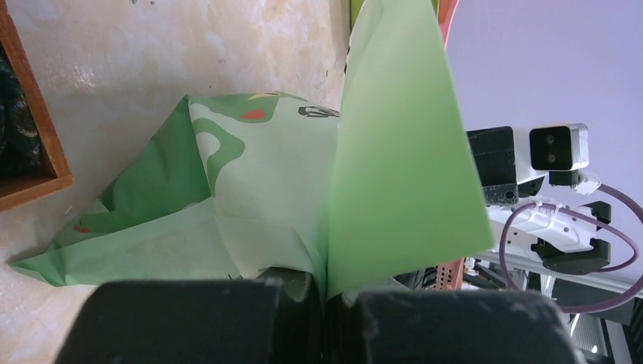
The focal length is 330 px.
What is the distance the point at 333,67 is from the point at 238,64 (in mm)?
201

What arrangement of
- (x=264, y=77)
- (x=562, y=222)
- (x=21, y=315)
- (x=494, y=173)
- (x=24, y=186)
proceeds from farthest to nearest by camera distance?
(x=562, y=222) > (x=264, y=77) > (x=494, y=173) > (x=21, y=315) > (x=24, y=186)

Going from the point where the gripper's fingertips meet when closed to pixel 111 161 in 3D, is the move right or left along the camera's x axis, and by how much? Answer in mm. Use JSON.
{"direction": "left", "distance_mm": 150}

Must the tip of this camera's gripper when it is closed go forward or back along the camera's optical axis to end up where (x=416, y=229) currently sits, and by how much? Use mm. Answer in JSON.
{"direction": "back", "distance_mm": 73}

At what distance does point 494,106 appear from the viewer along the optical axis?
33.90 inches

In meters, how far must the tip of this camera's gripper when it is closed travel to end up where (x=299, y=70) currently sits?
0.31

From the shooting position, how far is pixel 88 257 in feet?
0.62

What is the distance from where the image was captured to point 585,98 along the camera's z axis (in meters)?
0.76

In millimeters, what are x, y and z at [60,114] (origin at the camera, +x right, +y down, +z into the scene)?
(-162, -41, 196)

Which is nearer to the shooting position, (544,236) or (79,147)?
(79,147)

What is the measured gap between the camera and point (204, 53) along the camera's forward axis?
0.28 meters

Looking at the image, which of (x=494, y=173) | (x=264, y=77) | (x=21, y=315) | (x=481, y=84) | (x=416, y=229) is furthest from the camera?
(x=481, y=84)

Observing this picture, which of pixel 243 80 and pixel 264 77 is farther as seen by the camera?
pixel 264 77

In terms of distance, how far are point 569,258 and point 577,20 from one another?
1.773 ft

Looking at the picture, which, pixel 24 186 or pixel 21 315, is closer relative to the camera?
pixel 24 186

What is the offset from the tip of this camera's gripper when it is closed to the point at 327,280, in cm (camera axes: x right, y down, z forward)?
(0.0, 0.6, -6.7)

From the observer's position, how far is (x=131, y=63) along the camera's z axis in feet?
0.75

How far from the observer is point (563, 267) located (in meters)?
0.52

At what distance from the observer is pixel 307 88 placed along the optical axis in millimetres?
432

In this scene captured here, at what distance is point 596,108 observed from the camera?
0.76 meters

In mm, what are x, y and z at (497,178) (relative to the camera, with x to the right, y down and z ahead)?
(167, -3, 320)

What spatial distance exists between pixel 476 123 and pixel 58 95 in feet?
3.01

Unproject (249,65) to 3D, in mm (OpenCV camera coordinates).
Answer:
(-79, -118, 330)

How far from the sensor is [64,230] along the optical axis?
207mm

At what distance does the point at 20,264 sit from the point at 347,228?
0.21 m

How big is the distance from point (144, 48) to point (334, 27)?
0.990ft

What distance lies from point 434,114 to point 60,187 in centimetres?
17.9
